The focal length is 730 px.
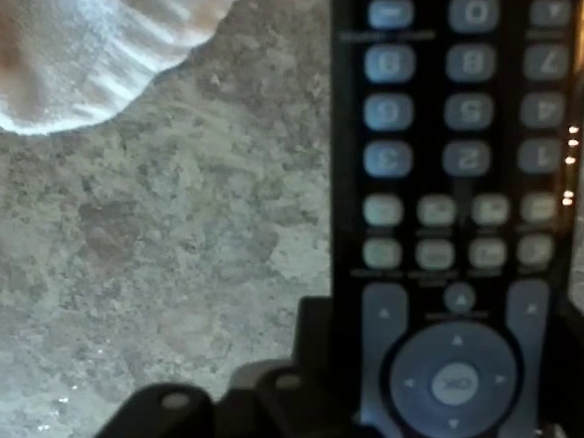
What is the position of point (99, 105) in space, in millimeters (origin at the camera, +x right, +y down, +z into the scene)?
(-58, -34, 222)

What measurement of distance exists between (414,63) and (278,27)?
100 millimetres

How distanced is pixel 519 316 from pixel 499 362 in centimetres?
1.0

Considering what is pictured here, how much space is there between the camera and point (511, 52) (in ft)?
0.44

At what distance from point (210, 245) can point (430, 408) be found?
0.443ft

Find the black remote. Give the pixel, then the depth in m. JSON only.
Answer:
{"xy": [465, 181], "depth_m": 0.139}

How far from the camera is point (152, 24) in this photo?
205 millimetres

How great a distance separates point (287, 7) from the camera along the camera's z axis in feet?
0.73

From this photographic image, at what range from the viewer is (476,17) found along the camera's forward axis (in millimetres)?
133

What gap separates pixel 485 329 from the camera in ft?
0.48

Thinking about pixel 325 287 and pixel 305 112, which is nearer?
pixel 305 112

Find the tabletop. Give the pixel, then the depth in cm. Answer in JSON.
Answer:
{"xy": [82, 220], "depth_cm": 27.2}

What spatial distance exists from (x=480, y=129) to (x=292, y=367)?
0.06 metres

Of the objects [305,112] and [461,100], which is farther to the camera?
[305,112]

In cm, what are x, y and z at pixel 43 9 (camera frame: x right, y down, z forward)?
(-7.0, -5.9, 20.9)

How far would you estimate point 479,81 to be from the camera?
13.6cm

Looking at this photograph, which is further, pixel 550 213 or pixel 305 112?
pixel 305 112

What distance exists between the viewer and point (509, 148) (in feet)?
0.45

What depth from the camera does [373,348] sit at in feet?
0.48
